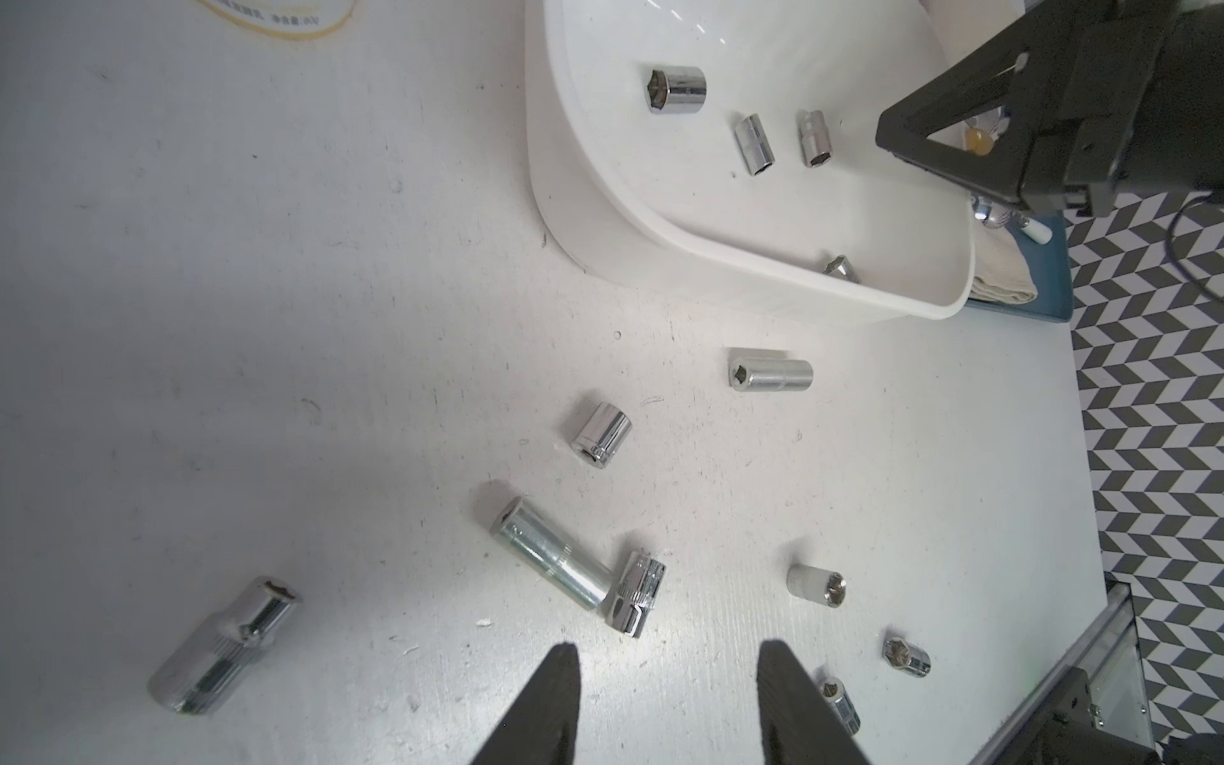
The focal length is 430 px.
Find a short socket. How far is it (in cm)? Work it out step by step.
Pixel: (907, 657)
Edges: (883, 645), (929, 670)
Apparent size = sqrt((929 - 883)^2 + (670 - 645)^2) = 52 px
Actual size: about 3.2 cm
Depth = focal length * actual size / apparent size = 430 * 3.2 / 52 = 26.5 cm
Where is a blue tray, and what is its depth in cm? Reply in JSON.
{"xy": [1047, 259], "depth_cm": 45.9}
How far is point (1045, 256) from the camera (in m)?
0.457
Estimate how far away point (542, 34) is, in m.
0.119
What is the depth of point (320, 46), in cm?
14.7
